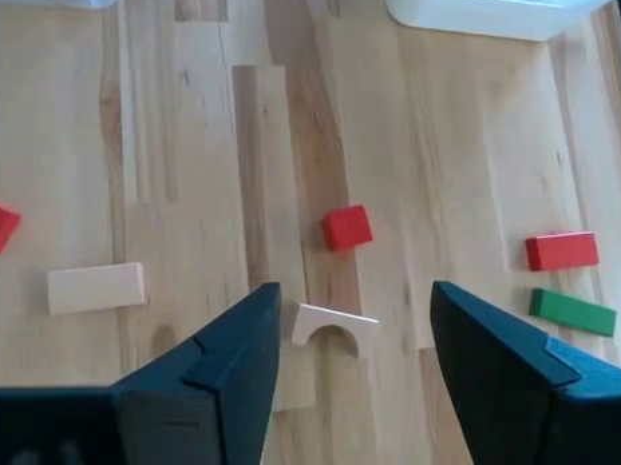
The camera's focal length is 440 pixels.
<question>If the camera photo were rotated 180 degrees, which side of the green block @ <560, 309> would the small red cube @ <345, 225> appear on: left or right?</question>
<answer>right</answer>
<question>To move the view from the green block @ <560, 309> over to the small red cube @ <345, 225>, should the camera pan left or right?</question>
<answer>left</answer>
